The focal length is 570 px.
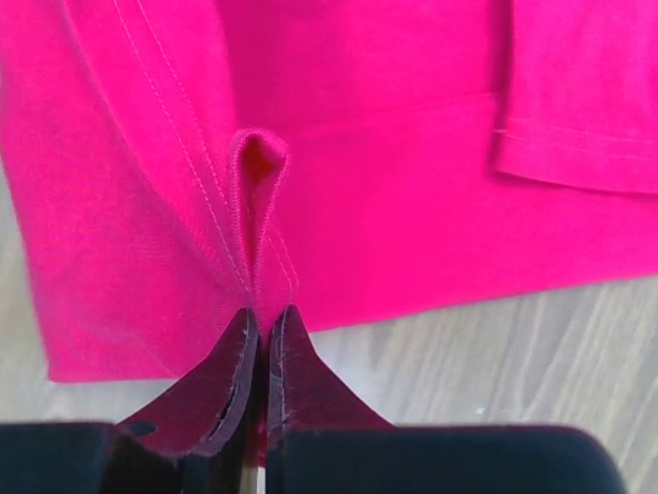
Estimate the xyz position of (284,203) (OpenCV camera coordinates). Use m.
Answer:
(-0.019, -0.019, 0.245)

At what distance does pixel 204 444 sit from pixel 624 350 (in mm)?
250

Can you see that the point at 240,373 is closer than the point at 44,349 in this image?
Yes

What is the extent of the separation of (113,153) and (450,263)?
5.93 inches

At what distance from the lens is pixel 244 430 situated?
75 mm

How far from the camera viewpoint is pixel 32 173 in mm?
235

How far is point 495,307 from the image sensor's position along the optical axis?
0.259 m

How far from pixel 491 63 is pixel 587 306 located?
0.380 feet

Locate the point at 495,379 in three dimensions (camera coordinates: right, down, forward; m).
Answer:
(0.076, 0.060, 0.263)

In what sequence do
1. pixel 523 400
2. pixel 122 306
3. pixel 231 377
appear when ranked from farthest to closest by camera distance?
pixel 523 400 → pixel 122 306 → pixel 231 377

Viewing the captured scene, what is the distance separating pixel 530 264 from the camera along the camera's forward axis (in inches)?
9.99

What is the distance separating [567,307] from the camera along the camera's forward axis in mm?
260

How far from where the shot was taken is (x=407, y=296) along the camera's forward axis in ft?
0.831

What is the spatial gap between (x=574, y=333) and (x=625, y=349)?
2.5 centimetres

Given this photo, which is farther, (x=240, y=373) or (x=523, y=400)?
(x=523, y=400)

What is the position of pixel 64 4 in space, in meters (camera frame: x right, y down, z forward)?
(-0.102, -0.094, 0.210)

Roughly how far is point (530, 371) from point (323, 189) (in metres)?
0.126

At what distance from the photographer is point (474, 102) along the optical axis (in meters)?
0.245

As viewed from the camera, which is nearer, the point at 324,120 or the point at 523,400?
the point at 324,120

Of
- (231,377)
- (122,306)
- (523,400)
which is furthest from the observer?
(523,400)

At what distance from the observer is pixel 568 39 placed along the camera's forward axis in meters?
0.244

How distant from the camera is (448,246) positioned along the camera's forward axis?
0.251m

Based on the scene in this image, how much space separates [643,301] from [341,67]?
0.557ft
